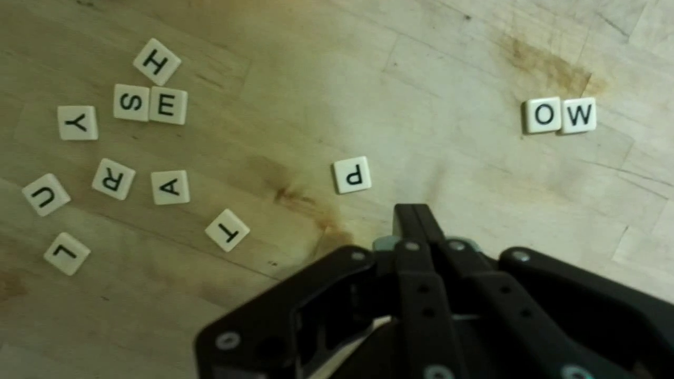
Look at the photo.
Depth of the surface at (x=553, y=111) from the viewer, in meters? 0.219 m
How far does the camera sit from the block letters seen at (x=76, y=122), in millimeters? 212 mm
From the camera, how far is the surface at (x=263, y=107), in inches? 8.5 in
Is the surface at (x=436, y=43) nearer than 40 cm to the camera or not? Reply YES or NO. YES
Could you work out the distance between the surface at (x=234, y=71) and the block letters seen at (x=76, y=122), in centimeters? 9.1 cm
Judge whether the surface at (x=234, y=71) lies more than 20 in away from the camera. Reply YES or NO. NO
